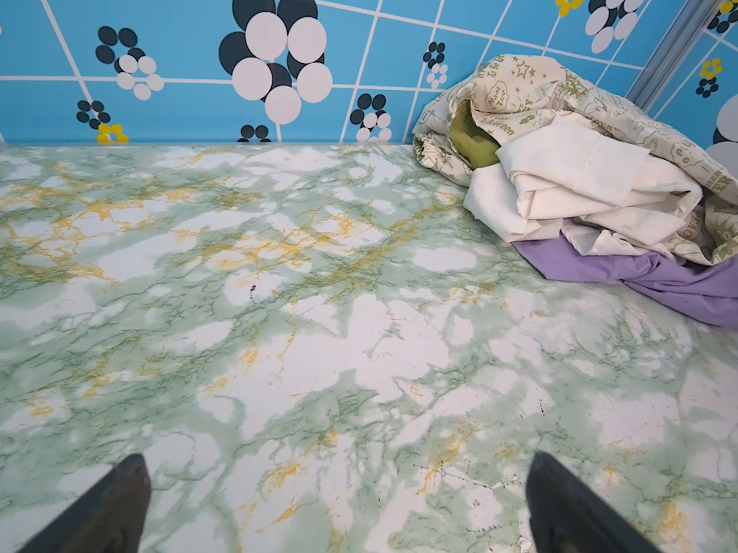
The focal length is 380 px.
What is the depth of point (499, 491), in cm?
29.2
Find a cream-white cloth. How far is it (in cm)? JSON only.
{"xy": [566, 171], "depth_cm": 49.4}
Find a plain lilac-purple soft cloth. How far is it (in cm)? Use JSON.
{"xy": [708, 294], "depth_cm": 45.3}
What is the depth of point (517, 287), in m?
0.45
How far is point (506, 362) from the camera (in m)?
0.38
